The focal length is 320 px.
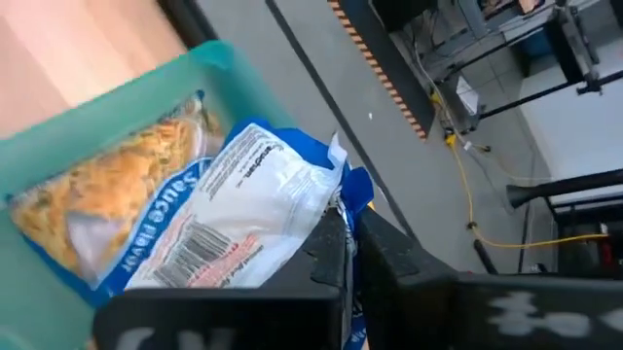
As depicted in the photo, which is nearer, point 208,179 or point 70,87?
point 208,179

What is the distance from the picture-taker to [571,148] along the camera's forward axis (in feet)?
10.735

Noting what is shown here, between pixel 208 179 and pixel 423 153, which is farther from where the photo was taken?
pixel 423 153

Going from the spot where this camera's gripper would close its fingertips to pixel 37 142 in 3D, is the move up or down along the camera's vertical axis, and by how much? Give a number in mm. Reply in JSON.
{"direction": "up", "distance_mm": 36}

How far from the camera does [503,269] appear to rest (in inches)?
93.37

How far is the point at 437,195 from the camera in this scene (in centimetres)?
208.9

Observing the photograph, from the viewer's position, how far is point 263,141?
0.400 ft

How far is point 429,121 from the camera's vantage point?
2286mm

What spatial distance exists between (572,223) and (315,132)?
310.5 cm

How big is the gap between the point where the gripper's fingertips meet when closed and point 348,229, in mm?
19

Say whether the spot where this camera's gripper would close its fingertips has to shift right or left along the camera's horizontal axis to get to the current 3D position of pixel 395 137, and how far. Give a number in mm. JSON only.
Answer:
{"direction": "right", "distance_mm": 512}

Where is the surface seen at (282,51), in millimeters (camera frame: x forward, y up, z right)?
(1523, 600, -138)

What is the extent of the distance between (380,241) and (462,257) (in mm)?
2284

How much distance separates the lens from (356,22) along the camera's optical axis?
2011mm

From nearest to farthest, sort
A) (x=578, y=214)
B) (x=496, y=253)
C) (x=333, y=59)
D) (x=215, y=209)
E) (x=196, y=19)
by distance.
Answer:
1. (x=215, y=209)
2. (x=196, y=19)
3. (x=333, y=59)
4. (x=496, y=253)
5. (x=578, y=214)

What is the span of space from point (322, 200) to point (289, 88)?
1.442 metres

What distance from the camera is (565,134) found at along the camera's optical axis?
3309 millimetres

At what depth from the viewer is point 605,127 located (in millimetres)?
3069

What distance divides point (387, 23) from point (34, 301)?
8.083ft

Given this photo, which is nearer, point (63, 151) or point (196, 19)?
point (63, 151)

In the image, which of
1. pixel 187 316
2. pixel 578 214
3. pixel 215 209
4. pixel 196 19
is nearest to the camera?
pixel 187 316

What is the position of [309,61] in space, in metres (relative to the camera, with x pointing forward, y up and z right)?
(1.629, 0.586, -0.012)

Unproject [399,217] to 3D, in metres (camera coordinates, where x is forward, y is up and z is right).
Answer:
(1.764, -0.235, 0.492)

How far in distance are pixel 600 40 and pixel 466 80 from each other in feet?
2.804

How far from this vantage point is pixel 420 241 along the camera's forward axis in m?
1.812

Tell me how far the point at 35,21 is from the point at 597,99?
4231 millimetres

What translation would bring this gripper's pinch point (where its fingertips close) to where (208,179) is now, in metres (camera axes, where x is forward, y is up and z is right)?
(0.015, 0.017, -0.051)
